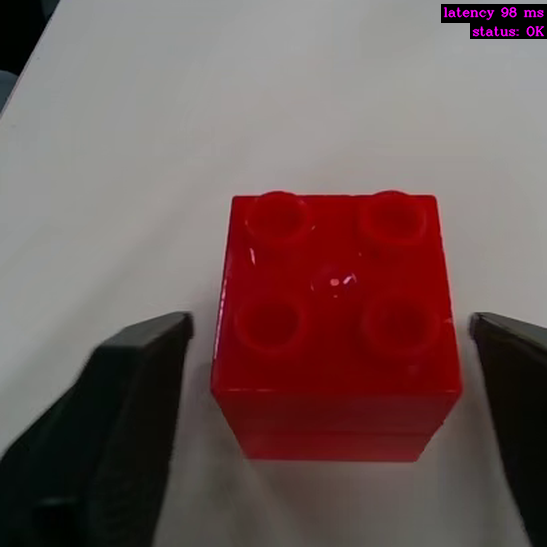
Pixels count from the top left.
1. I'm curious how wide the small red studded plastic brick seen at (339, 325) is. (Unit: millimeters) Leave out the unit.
34
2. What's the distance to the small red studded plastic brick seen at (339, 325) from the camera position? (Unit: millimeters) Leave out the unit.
76
